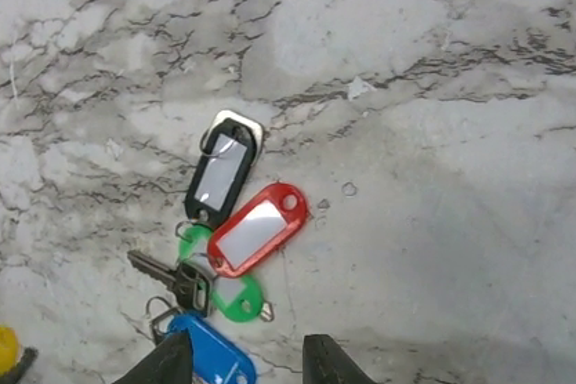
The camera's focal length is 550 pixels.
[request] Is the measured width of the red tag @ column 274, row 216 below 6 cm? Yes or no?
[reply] Yes.
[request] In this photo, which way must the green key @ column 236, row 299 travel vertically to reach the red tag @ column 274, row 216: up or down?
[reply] Up.
